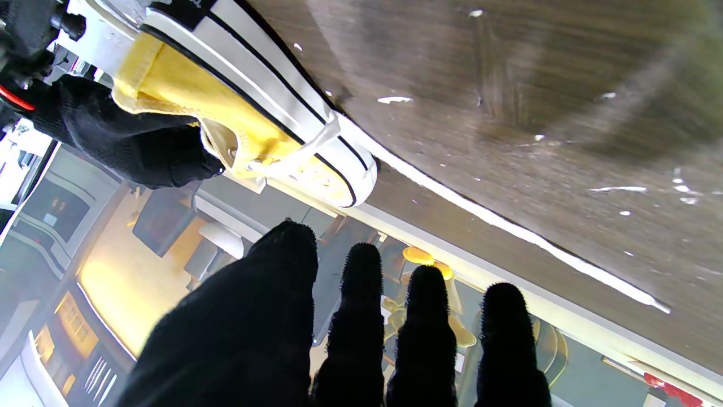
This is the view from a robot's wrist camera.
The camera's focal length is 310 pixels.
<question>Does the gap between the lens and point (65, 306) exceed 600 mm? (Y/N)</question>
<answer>Y</answer>
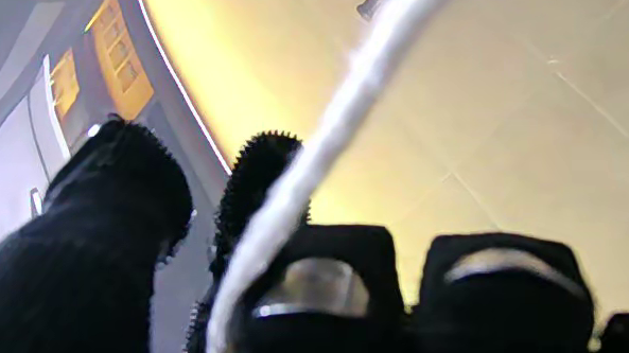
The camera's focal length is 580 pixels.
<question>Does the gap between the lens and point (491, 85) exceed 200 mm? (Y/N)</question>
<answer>Y</answer>
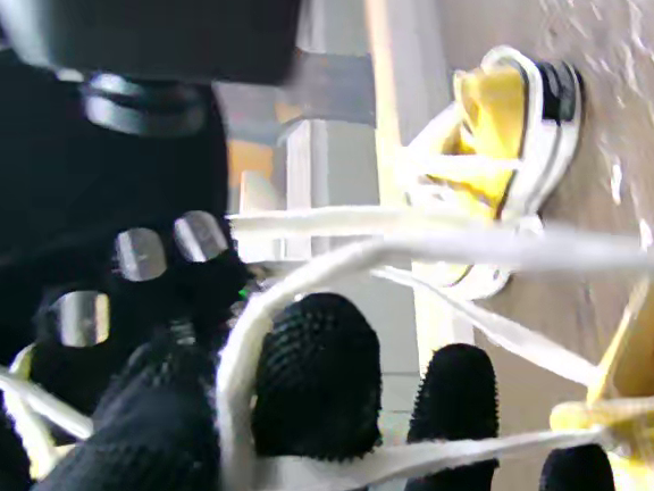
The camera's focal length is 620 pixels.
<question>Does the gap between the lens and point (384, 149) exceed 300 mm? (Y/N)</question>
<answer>Y</answer>
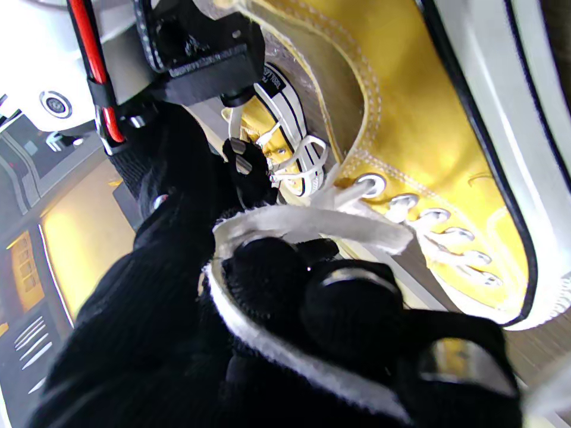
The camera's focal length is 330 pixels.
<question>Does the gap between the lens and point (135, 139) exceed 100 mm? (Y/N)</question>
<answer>Y</answer>
